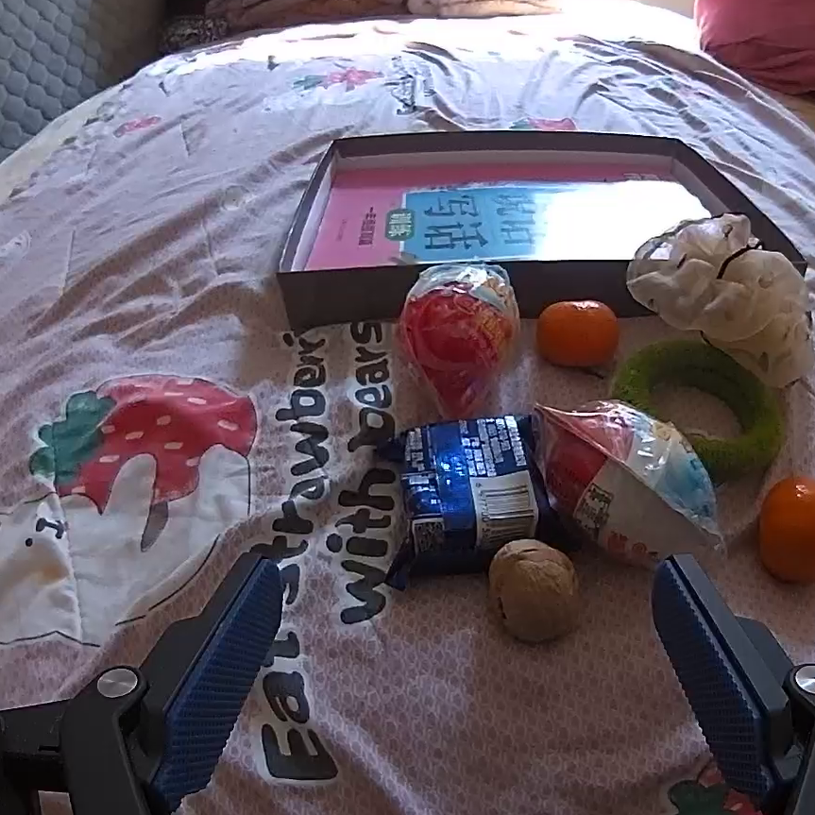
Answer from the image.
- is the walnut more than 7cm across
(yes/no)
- no
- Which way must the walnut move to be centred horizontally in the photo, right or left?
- left
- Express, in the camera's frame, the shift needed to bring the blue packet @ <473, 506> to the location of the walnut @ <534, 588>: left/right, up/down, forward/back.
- 1.9cm right / 2.2cm down / 2.4cm back
